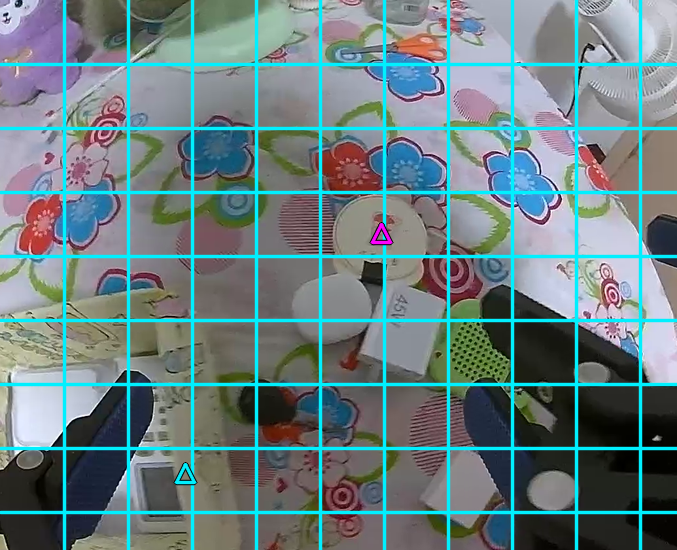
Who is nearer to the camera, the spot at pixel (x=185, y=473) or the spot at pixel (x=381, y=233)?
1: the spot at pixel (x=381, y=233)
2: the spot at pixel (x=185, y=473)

2

